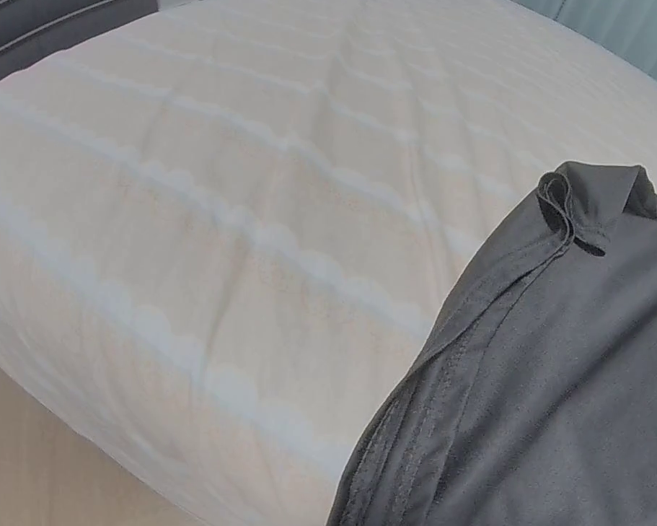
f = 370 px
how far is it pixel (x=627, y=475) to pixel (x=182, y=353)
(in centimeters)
Pixel (x=182, y=353) lies at a distance from pixel (x=627, y=475) of about 22.0 centimeters.

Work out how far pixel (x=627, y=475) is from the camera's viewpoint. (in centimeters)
Pixel (x=627, y=475) appears at a camera distance of 11.6 centimeters.

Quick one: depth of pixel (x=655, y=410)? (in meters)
The distance between the lens and pixel (x=655, y=410) is 0.138 meters.

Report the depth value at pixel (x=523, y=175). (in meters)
Measured from the camera, pixel (x=523, y=175) is 0.285 meters away.

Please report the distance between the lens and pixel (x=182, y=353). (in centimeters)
The camera is separated from pixel (x=182, y=353) by 17.2 centimeters.

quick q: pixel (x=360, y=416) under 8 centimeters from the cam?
no

